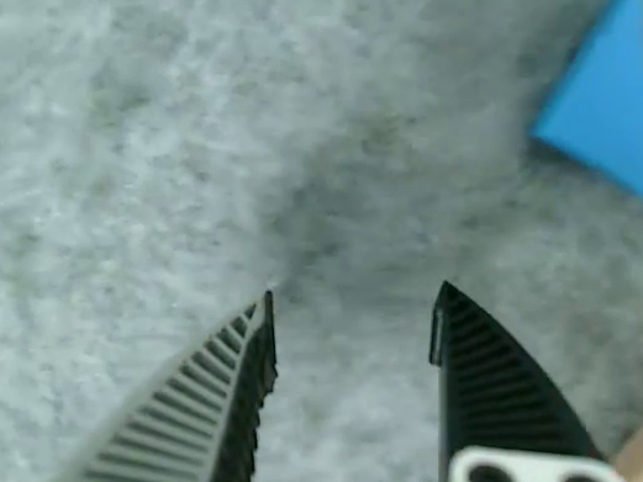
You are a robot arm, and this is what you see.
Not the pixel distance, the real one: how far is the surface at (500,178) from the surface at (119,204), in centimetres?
Around 8.2 cm.

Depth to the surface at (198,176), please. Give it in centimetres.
About 11.8 cm.

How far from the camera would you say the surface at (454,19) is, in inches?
Around 4.4 in.

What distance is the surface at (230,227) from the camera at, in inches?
Depth: 4.8 in.

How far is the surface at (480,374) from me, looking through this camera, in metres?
It's 0.096 m away.

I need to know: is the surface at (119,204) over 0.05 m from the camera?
yes

